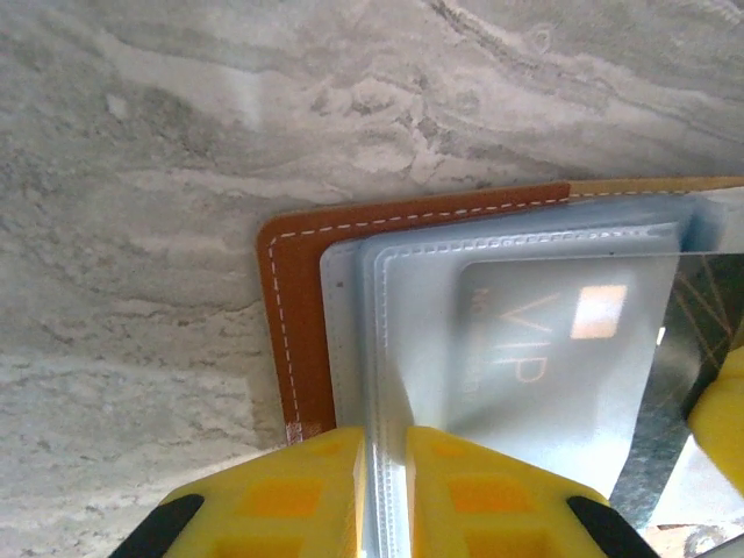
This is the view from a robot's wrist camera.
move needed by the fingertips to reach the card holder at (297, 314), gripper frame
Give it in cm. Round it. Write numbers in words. Two centimetres to the left / three centimetres up / zero centimetres forward
